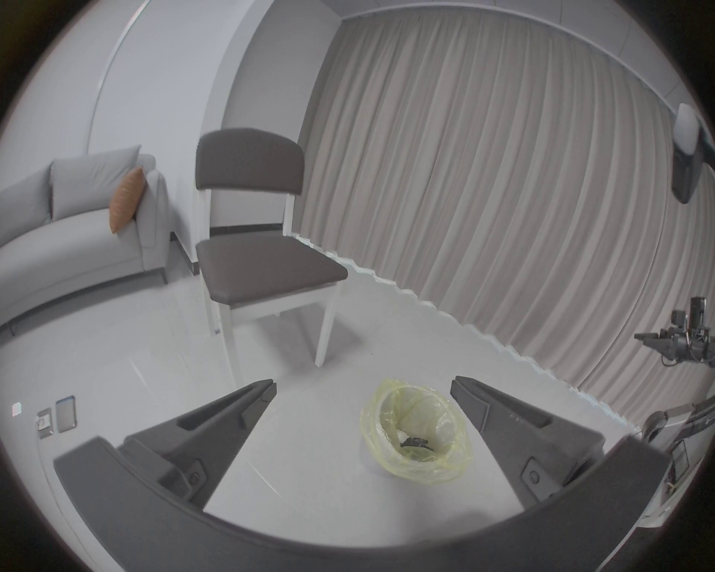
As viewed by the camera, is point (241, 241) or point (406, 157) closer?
point (241, 241)

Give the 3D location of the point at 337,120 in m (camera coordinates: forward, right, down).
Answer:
(1.533, -0.207, -1.659)

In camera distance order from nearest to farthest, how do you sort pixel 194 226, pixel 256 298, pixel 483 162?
pixel 256 298
pixel 194 226
pixel 483 162

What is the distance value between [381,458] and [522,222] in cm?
151.6

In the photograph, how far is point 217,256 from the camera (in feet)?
1.433

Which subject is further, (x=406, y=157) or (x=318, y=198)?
(x=318, y=198)

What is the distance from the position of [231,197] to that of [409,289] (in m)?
1.910

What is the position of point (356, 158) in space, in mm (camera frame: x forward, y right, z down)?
(1553, -14, -1179)

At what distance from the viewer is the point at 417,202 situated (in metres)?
1.423

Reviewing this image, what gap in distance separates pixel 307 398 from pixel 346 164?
71.82 inches

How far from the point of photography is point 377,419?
39.5 cm

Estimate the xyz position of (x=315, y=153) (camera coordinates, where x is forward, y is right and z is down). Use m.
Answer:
(1.760, -0.456, -1.422)

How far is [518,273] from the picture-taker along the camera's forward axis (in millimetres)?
1098

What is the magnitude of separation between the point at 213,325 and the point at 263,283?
0.546m

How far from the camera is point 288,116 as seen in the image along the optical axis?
154.5 centimetres

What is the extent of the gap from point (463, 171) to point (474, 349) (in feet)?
4.138

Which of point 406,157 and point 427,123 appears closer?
point 427,123

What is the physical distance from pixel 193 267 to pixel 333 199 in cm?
133.6

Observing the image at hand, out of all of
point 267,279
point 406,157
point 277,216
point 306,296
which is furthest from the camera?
point 277,216

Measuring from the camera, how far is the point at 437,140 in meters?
1.206

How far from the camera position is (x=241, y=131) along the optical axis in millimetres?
444

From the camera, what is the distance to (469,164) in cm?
111.0

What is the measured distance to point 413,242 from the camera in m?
1.501
